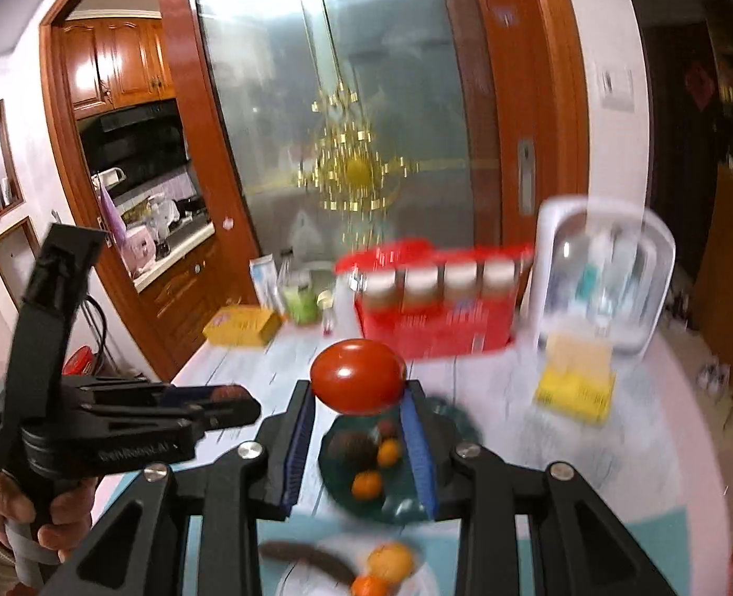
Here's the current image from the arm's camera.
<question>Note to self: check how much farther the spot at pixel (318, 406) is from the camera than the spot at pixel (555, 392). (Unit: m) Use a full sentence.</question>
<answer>The camera's distance to the spot at pixel (318, 406) is greater than its distance to the spot at pixel (555, 392) by 0.124 meters.</answer>
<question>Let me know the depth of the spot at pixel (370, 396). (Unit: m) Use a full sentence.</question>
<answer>The distance from the camera to the spot at pixel (370, 396) is 0.108 meters.</answer>
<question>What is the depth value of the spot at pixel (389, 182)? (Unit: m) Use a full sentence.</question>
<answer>In this image, the depth of the spot at pixel (389, 182) is roughly 0.645 meters.</answer>
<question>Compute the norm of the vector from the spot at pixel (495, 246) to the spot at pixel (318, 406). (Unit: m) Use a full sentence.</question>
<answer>The spot at pixel (495, 246) and the spot at pixel (318, 406) sit about 0.504 meters from each other.</answer>
